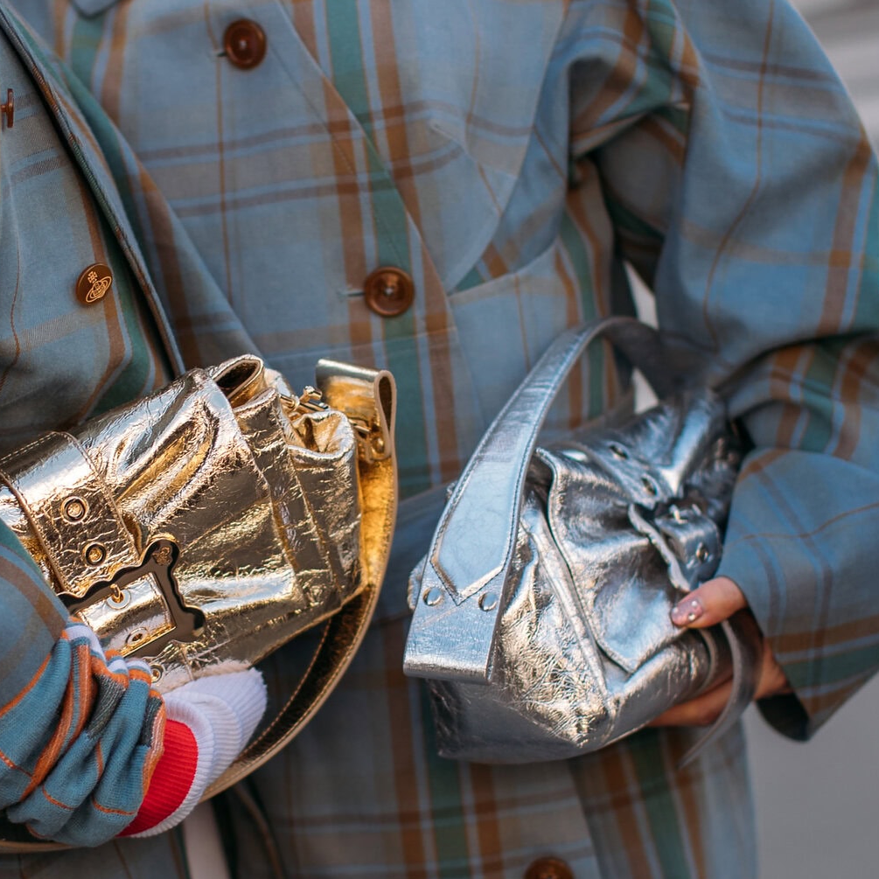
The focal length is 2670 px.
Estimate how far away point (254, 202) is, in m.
1.513
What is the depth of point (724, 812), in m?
1.591
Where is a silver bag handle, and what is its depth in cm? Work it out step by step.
Location: (498, 521)
Edge pixels: (476, 683), (589, 323)
Span in pixels = sqrt((589 - 476)**2 + (683 - 323)**2) = 377 px
Actual span ~ 19.7 cm
Distance = focal length * actual span / span in pixels = 2670 * 19.7 / 377 = 139.5 cm
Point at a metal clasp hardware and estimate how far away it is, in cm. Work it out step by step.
Location: (165, 582)
Edge pixels: (59, 596), (202, 615)
Span in pixels = sqrt((202 - 59)**2 + (615 - 596)**2) = 144 px
Actual span ~ 7.5 cm
Distance = focal length * actual span / span in pixels = 2670 * 7.5 / 144 = 139.1 cm
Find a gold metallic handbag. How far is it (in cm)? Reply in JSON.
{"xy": [204, 543], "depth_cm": 138.8}
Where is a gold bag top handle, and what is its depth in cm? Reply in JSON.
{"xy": [316, 680], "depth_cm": 146.1}
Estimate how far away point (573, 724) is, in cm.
139.8
